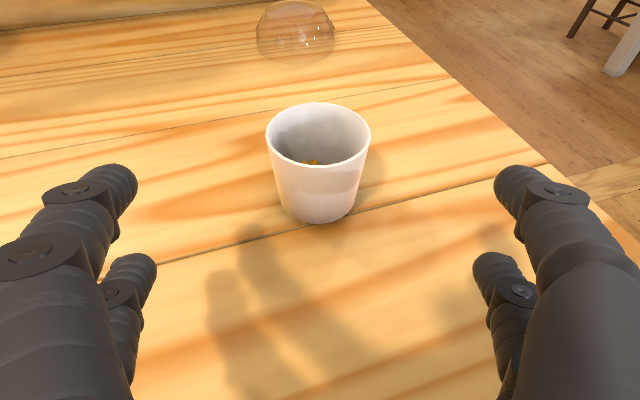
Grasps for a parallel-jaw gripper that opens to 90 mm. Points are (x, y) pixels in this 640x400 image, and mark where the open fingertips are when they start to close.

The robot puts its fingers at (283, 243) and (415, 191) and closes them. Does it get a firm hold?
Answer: No

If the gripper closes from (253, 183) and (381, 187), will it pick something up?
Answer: Yes

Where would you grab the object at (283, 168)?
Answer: [[253, 169], [381, 171]]

